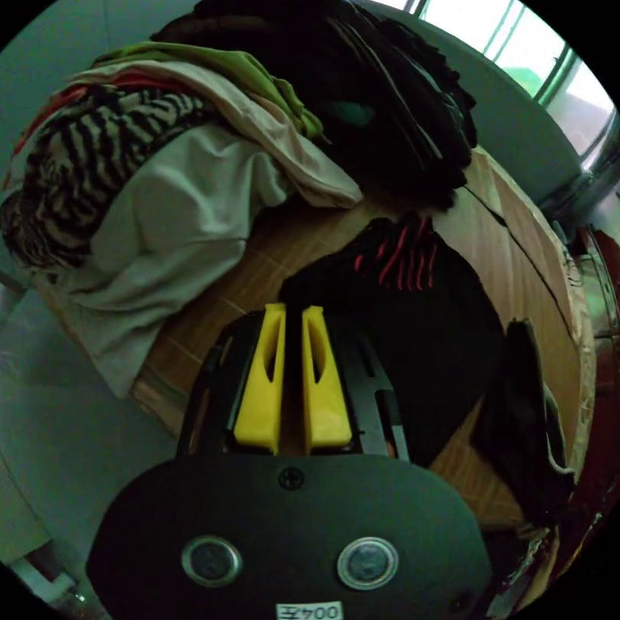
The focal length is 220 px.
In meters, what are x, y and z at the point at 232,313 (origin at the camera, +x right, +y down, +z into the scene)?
(-0.100, 0.004, 0.268)

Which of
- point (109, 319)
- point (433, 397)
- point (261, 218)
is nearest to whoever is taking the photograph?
point (109, 319)

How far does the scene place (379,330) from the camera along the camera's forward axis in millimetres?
266

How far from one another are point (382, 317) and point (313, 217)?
206 mm

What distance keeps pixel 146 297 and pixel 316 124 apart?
1.268 feet

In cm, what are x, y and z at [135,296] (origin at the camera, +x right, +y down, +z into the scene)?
(-19.3, -1.5, 19.2)

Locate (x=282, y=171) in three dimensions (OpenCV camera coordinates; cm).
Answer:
(-3.6, -19.9, 27.3)

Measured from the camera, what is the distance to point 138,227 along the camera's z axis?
0.574 feet

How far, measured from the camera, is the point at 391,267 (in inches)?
12.35

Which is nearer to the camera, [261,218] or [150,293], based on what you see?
[150,293]

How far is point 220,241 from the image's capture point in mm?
223

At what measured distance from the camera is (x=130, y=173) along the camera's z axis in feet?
0.47

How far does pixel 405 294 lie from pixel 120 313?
380mm

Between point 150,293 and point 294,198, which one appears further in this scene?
point 294,198

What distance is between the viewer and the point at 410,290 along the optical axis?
1.019 ft

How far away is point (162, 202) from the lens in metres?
0.17

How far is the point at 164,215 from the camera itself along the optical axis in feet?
0.59

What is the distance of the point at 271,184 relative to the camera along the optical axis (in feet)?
0.85

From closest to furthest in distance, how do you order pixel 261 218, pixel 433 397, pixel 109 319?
1. pixel 109 319
2. pixel 433 397
3. pixel 261 218

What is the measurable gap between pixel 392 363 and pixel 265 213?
295 mm

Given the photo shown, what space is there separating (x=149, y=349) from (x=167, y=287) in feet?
0.28

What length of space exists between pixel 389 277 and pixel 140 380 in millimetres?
371
